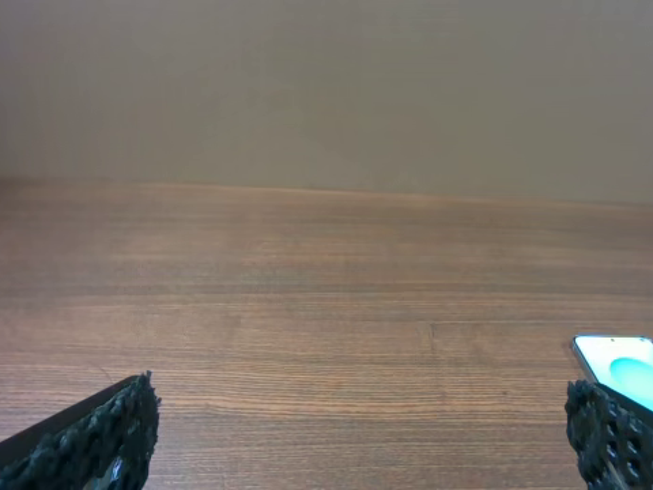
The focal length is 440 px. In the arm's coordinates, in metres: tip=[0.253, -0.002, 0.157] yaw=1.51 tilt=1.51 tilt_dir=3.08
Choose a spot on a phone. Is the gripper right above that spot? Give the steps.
Phone: at (626, 365)
Where the gripper would land: below the picture
Gap right in the picture ≈ 0.212 m
Gap up in the picture ≈ 0.189 m
Picture right, in the arm's axes = (cos(yaw), sin(yaw)) = (cos(1.51), sin(1.51)) = (0.061, 0.998)
Picture up, in the arm's axes = (-sin(yaw), cos(yaw)) = (-0.998, 0.061)
Move = gap right × picture right + gap up × picture up = 0.212 × (0.061, 0.998) + 0.189 × (-0.998, 0.061) = (-0.176, 0.223) m
Target = tip + move = (0.253, -0.002) + (-0.176, 0.223) = (0.077, 0.221) m
Distance to move = √((-0.176)² + 0.223²) = 0.284 m
Lined up (within 0.02 m)? 0.284 ≥ 0.02, so no
